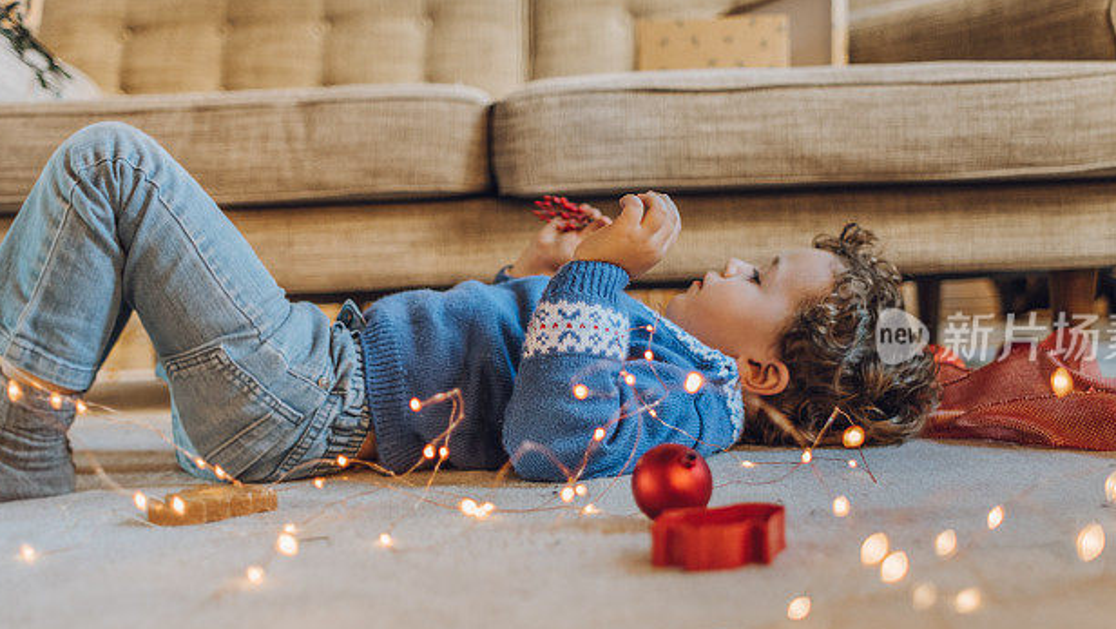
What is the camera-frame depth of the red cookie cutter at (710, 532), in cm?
60.3
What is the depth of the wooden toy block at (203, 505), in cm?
76.4
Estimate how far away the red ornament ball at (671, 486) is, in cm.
67.9
